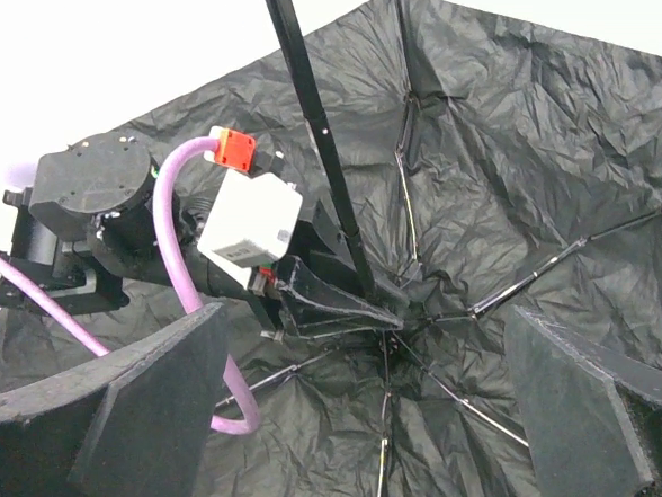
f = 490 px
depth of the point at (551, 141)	514 millimeters
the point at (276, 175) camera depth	272 millimeters
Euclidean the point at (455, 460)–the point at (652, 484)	392 millimeters
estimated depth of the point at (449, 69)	590 millimeters
